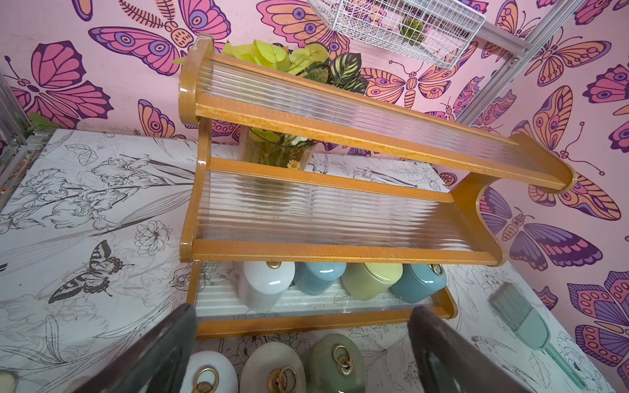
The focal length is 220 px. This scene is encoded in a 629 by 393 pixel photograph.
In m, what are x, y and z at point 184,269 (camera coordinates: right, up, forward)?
(-0.197, -0.117, 0.361)

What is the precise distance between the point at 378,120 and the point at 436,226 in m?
0.240

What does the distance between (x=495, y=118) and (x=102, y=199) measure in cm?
107.2

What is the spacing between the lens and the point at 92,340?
27.6 cm

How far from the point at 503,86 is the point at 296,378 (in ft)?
3.062

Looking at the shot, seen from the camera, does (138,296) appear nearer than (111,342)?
No

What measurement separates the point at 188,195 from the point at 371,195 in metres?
0.359

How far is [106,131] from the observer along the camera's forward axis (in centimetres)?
51.5

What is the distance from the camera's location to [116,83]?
0.454 meters

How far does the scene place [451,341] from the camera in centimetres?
7.5

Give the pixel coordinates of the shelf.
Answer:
[340,252]

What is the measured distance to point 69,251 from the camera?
0.327 m

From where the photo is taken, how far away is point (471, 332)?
1.458ft

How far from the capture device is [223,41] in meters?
0.454

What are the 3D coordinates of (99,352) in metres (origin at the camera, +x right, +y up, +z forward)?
(-0.253, -0.186, 0.271)

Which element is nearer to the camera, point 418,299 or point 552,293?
point 418,299

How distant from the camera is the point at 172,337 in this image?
0.248 ft

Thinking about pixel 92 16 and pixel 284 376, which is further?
pixel 92 16
